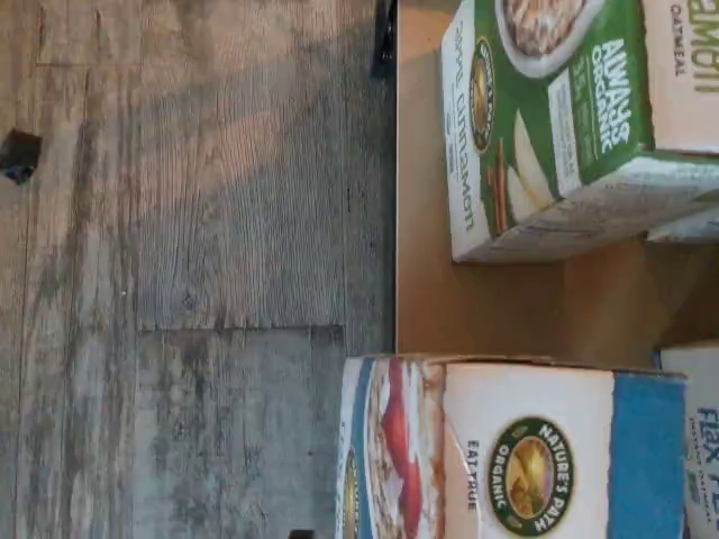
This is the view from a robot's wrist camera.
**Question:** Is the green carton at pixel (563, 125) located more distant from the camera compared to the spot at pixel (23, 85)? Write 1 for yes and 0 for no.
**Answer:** 0

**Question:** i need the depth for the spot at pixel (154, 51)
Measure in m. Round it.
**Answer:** 0.46 m

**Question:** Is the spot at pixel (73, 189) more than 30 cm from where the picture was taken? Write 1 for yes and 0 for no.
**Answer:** 1

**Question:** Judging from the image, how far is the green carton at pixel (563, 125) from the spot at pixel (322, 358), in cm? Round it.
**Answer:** 26 cm

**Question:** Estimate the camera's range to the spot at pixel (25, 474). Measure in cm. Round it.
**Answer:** 42 cm

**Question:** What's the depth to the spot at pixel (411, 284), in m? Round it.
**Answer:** 0.37 m

